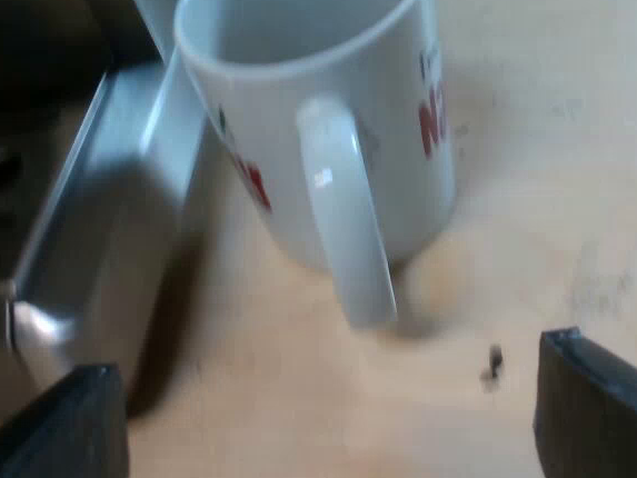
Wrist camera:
Compute the depth of the spot at pixel (619, 458) in camera coordinates. (in inches)
3.3
I need the actual distance from the mug located at (326, 99) to the spot at pixel (266, 83), not the on-screen one. (in inches)
0.7
Need the farther of the mug located at (326, 99) and the spot at pixel (567, 149) from the camera.
spot at pixel (567, 149)
The spot at pixel (421, 22) and the spot at pixel (221, 324): how much farther off is the second one (inches)?
2.3
